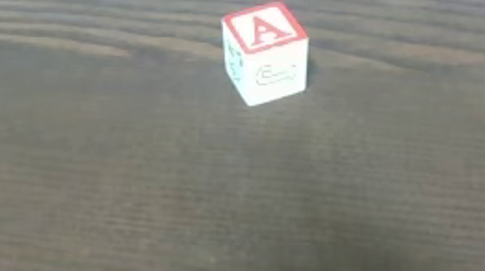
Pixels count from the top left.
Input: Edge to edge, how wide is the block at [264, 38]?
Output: ~3.9 cm.
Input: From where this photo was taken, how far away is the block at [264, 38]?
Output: ~25.8 cm.
